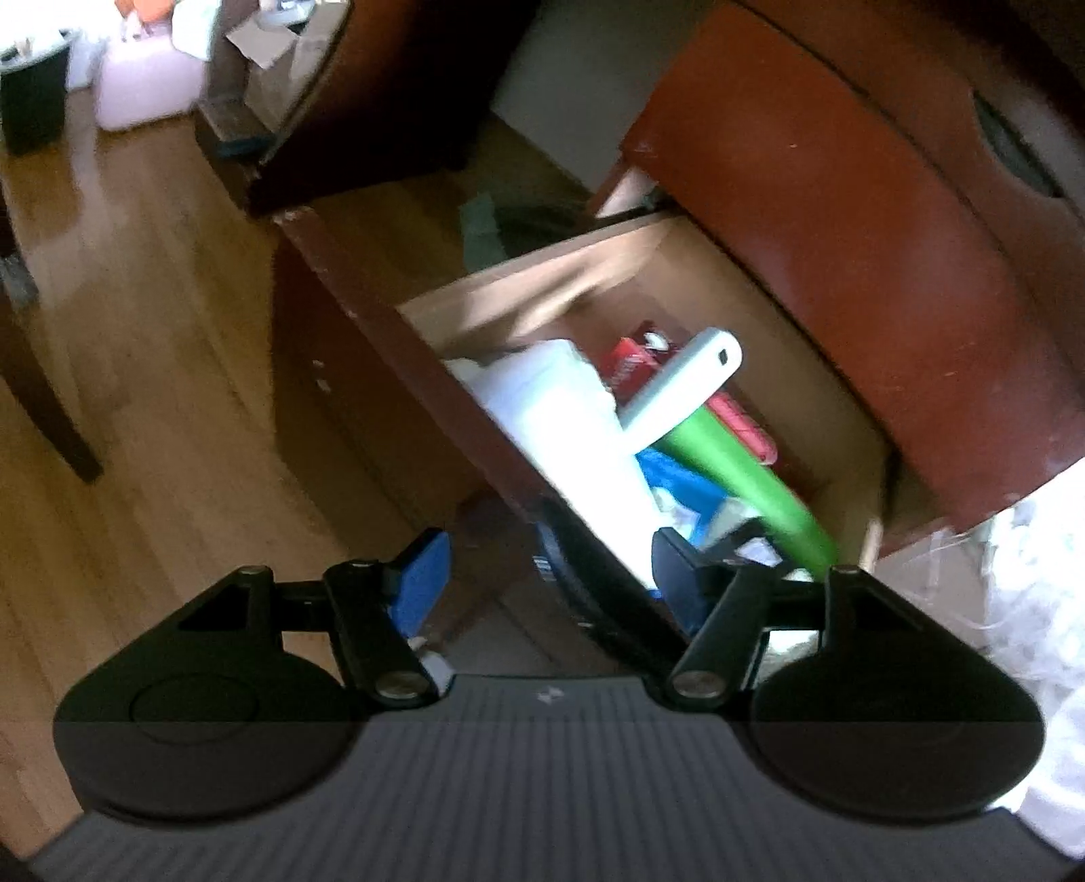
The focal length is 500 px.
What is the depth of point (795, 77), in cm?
21.4
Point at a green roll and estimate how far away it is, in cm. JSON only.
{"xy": [698, 442], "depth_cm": 30.8}
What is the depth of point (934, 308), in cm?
23.2
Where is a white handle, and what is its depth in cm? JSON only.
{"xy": [706, 362], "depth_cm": 29.0}
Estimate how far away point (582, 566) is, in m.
0.13
